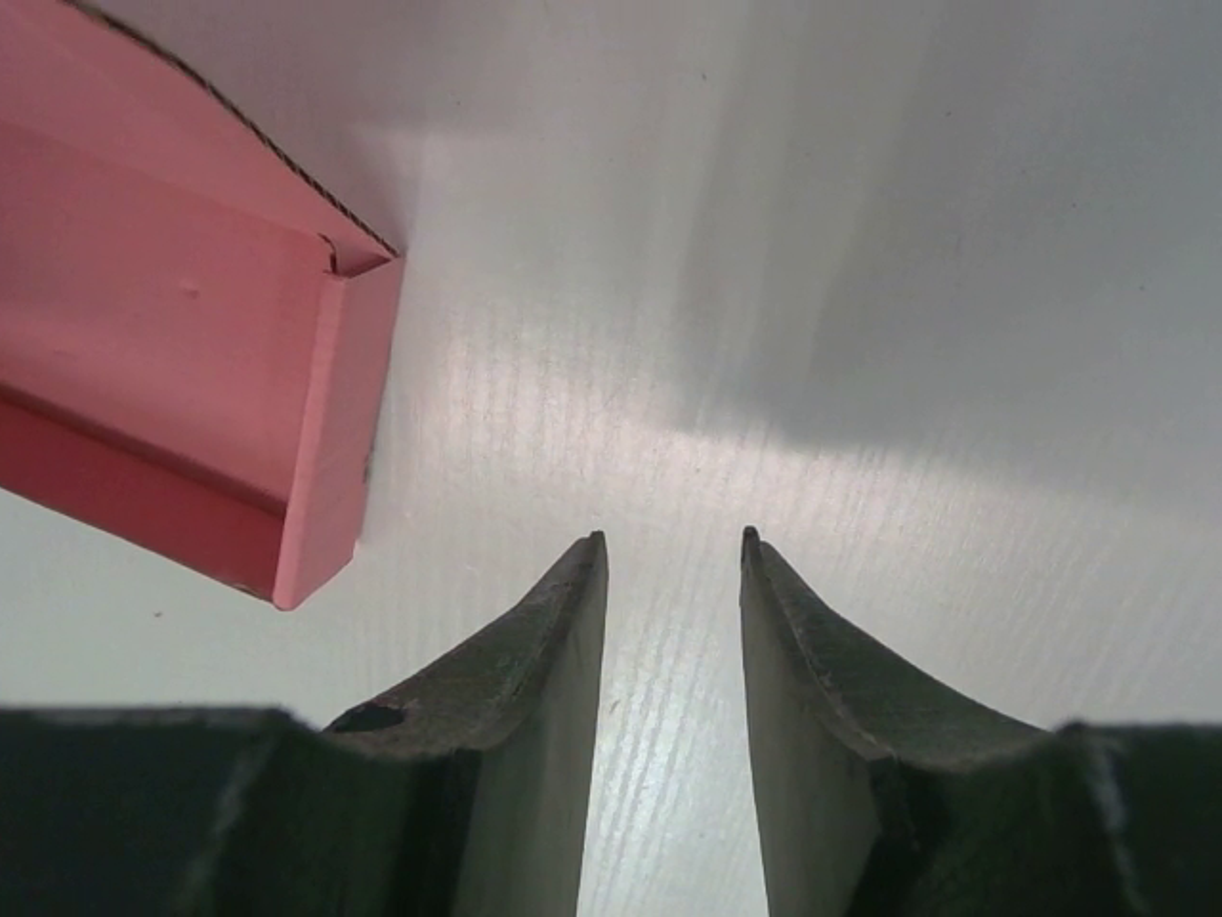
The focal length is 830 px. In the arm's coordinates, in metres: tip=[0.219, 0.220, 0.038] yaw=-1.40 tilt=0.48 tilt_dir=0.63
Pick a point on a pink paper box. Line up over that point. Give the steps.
Pink paper box: at (130, 295)
Going straight down, the gripper lands at: (705, 473)
Gap right in the image ≈ -0.133 m
Gap up in the image ≈ 0.031 m
Image right, in the arm's axes = (cos(yaw), sin(yaw)) = (cos(-1.40), sin(-1.40)) = (0.170, -0.985)
Image up, in the arm's axes = (-sin(yaw), cos(yaw)) = (0.985, 0.170)
Move = gap right * image right + gap up * image up = -0.133 * (0.170, -0.985) + 0.031 * (0.985, 0.170) = (0.008, 0.136) m
Target = tip + move = (0.219, 0.220) + (0.008, 0.136) = (0.227, 0.356) m
Distance to move = sqrt(0.008^2 + 0.136^2) = 0.136 m
Already lined up (within 0.02 m)? 0.136 >= 0.02, so no
